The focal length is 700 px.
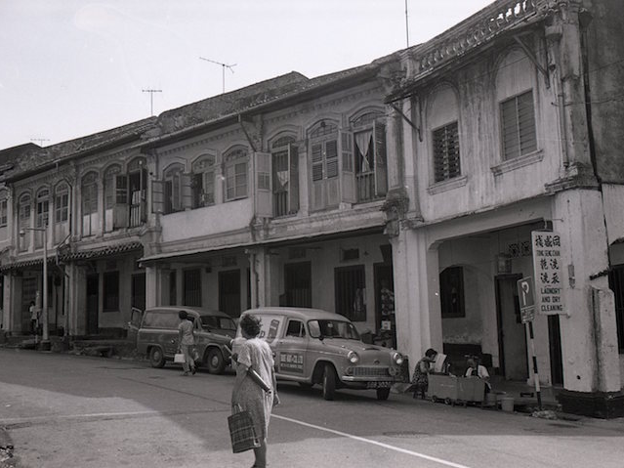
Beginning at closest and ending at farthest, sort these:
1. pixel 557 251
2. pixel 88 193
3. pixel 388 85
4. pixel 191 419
pixel 191 419 → pixel 557 251 → pixel 388 85 → pixel 88 193

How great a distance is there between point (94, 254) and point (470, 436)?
70.0 ft

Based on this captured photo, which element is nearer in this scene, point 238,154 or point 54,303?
point 238,154

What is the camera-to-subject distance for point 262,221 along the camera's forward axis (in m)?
22.7

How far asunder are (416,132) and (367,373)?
6975 mm

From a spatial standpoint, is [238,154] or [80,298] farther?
[80,298]

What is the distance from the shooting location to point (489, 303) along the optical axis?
19410 mm

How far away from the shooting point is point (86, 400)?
13436 millimetres

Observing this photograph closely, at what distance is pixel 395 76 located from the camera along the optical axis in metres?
18.7

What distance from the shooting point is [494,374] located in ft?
63.2

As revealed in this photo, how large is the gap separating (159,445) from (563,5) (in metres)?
11.4

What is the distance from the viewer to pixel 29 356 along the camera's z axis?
83.8 ft

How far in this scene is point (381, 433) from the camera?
1051cm

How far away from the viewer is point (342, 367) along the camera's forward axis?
1439 cm

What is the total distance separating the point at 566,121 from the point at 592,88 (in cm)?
108

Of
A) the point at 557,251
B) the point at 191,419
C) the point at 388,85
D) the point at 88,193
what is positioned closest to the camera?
the point at 191,419

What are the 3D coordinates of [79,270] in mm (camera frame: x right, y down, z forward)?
(-10368, 1611, 31272)

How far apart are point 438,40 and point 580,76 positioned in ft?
14.1

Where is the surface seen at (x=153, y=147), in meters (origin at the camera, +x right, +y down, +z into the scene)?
(-6.05, -3.32, 26.83)

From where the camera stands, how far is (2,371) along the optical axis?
18736 mm

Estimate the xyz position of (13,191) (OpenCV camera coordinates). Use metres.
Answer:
(-15.05, -2.17, 35.27)

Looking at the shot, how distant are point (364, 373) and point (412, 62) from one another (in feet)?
28.0

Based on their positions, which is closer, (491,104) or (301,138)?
(491,104)
